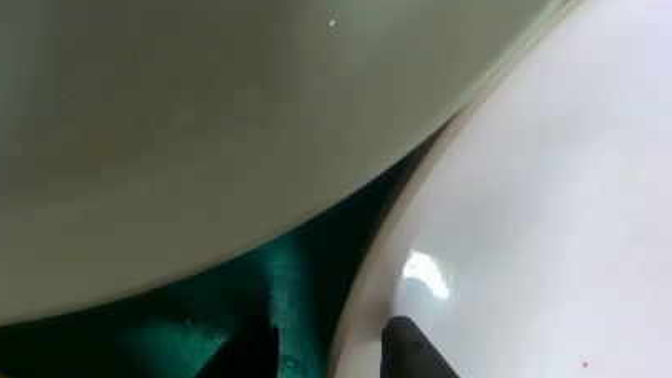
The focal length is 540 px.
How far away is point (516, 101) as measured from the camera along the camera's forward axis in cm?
9.3

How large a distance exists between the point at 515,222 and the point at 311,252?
0.128 ft

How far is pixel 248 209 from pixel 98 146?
0.025 meters

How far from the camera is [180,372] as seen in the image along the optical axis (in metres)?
0.103

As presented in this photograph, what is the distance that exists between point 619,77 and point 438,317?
0.055 metres

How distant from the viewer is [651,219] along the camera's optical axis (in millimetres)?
111

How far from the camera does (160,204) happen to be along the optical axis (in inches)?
3.26

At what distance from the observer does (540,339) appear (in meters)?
0.115

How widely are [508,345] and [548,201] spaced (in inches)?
1.25

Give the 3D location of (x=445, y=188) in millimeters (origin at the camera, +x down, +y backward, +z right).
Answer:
(0, -96, 19)

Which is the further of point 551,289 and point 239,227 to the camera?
point 551,289

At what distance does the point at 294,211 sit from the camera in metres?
0.082

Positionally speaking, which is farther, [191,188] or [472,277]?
[472,277]

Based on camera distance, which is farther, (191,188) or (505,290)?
(505,290)

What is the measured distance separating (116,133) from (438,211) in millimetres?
56

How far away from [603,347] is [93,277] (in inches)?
4.13

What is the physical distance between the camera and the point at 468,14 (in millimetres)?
78

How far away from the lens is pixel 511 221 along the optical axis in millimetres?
102

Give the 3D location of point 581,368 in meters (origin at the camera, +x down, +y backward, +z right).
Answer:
(0.039, -0.121, 0.054)

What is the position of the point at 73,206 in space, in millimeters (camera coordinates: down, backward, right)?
(3, -82, -40)

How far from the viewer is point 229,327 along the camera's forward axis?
0.329 feet
